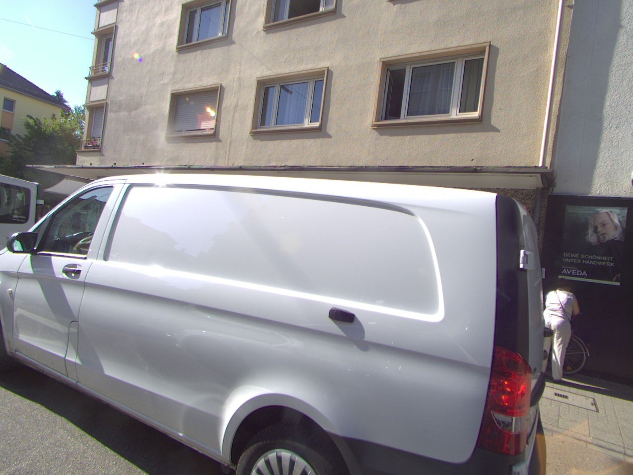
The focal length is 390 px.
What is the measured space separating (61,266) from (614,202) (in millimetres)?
7351

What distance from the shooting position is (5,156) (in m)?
40.1

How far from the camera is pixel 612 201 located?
6022 millimetres

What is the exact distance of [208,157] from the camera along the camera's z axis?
38.0ft

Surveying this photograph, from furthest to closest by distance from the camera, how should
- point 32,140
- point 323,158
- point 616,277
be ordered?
point 32,140
point 323,158
point 616,277

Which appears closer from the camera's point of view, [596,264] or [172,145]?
[596,264]

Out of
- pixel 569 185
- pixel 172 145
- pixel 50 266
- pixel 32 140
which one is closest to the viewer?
pixel 50 266

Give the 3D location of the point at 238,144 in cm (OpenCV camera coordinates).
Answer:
(-215, -247, 1099)

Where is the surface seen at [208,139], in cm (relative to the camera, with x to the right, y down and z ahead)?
(-315, -276, 1166)

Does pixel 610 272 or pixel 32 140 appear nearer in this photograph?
pixel 610 272

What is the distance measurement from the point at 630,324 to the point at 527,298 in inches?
239

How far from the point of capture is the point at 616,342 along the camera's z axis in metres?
5.82

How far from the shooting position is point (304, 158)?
963cm

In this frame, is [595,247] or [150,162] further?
[150,162]

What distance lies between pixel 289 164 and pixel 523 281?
28.7 feet

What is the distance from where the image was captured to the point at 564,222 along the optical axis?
21.0 feet

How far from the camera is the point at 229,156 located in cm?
1108

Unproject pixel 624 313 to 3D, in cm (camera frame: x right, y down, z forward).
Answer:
(476, 113, 577)

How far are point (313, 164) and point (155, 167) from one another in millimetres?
6249

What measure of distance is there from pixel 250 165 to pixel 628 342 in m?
8.86

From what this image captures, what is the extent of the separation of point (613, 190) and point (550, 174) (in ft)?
4.45

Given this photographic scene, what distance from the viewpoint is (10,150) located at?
40351mm

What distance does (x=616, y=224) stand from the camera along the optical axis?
236 inches
